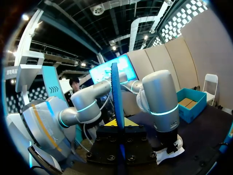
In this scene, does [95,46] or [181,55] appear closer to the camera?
[181,55]

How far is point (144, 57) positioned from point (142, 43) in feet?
16.533

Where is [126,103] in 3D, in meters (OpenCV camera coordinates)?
(0.127, 0.401, 2.175)

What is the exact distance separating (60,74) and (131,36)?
228.73 inches

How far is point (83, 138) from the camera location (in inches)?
78.77

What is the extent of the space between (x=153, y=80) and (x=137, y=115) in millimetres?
879

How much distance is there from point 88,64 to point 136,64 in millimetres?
5441

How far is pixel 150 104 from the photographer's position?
0.689 ft

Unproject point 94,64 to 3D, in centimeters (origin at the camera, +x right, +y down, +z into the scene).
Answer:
(-245.0, -224.8, 623.9)

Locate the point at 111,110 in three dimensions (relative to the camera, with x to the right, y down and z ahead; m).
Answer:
(-0.322, 0.663, 2.358)

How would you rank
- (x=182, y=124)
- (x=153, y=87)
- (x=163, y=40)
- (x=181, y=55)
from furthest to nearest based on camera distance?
(x=163, y=40)
(x=181, y=55)
(x=182, y=124)
(x=153, y=87)

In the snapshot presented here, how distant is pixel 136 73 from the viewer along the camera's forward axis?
6.393ft

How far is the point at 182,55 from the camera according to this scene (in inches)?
67.62

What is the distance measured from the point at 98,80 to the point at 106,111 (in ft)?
3.317

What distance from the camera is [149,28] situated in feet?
13.269

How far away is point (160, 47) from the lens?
201.2 cm

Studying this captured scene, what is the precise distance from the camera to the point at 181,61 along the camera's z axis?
1806 millimetres

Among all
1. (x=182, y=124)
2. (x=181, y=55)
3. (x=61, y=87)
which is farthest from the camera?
(x=61, y=87)

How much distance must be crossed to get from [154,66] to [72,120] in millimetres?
2377

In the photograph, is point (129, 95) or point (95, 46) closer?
point (129, 95)

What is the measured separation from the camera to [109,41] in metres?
4.477

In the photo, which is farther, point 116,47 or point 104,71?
point 116,47

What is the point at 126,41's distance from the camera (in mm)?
5152
